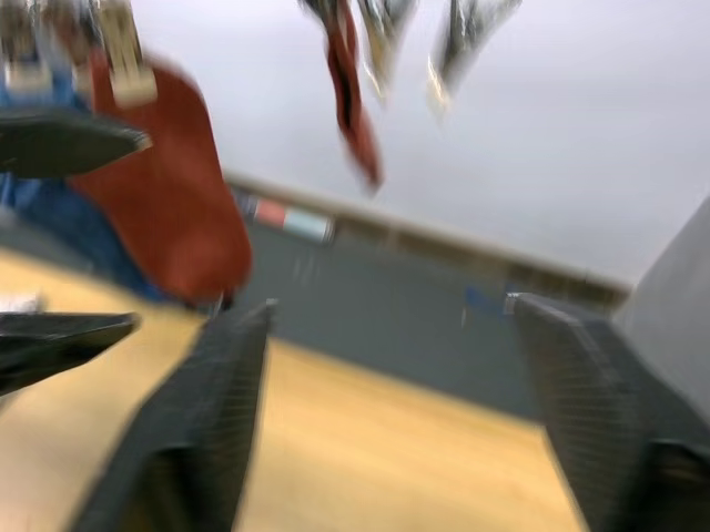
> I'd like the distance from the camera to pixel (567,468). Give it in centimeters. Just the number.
8
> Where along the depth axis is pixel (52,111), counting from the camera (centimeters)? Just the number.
14
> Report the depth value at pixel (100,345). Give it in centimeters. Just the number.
14
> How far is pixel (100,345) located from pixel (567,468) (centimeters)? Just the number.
14
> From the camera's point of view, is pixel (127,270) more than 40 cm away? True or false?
False.
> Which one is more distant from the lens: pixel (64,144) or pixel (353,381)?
pixel (353,381)
